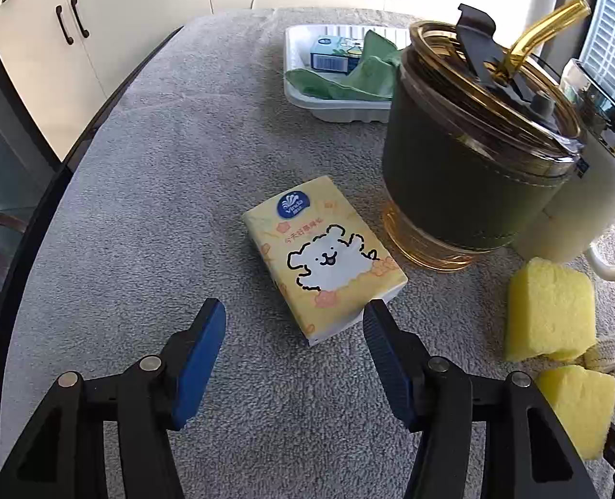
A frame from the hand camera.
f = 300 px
Give the depth of the spot at (114, 79) relative to the camera.
A: 30.3 cm
B: 112.9 cm
C: 15.7 cm
D: 58.5 cm
Answer: D
depth check: the spot at (306, 130) vs the spot at (432, 297), which is farther
A: the spot at (432, 297)
B: the spot at (306, 130)
Answer: B
Estimate the true distance between the spot at (385, 300) and the spot at (109, 181).
A: 69.2 cm
B: 38.9 cm
C: 12.3 cm
D: 21.9 cm
Answer: D
Work out how far the spot at (306, 441) is from the spot at (306, 130).
A: 20.7 cm
B: 41.5 cm
C: 10.3 cm
Answer: A
Camera distance of the spot at (385, 300)?
A: 28.0 cm
B: 13.2 cm
Answer: B
Please report the distance between the lens and the spot at (161, 175).
A: 19.6 cm
B: 32.0 cm
Answer: A
What's the z-distance of the spot at (306, 441) from the camera?
A: 8.2 cm
B: 11.6 cm
C: 16.6 cm
Answer: B
Length of the straight line joining the spot at (161, 175) and the spot at (432, 297)?
A: 12.6 cm
B: 19.9 cm
C: 5.0 cm
D: 8.0 cm
Answer: B
